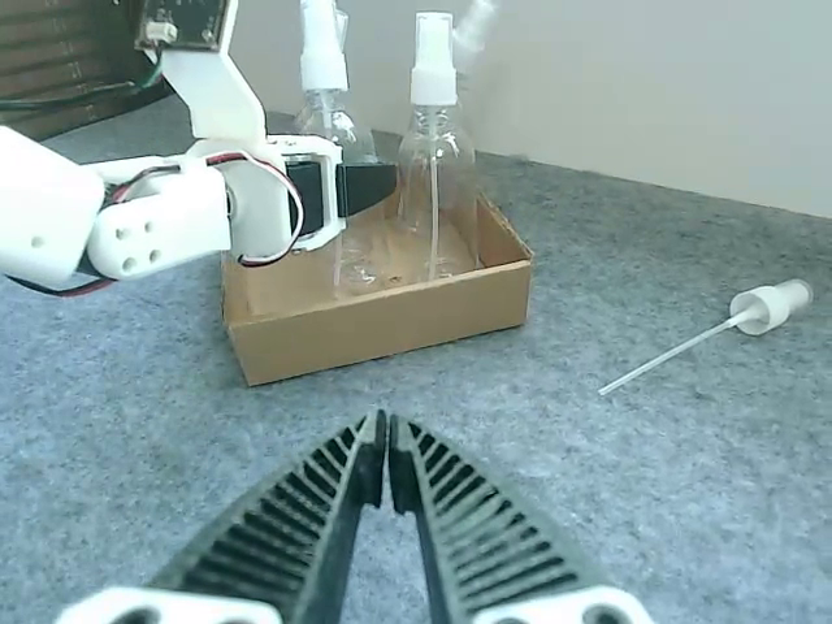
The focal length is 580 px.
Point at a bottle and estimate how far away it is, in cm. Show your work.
Pixel: (437, 174)
Endpoints: (401, 146), (472, 146)
Size in pixels = 472 - 401 = 71 px
True size: about 3.8 cm
Distance from the camera = focal length * true size / size in pixels = 580 * 3.8 / 71 = 31.0 cm
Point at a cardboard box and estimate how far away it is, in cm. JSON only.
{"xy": [290, 328], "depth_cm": 27.6}
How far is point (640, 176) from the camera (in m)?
0.451
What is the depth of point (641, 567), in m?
0.212
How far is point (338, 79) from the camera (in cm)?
30.0
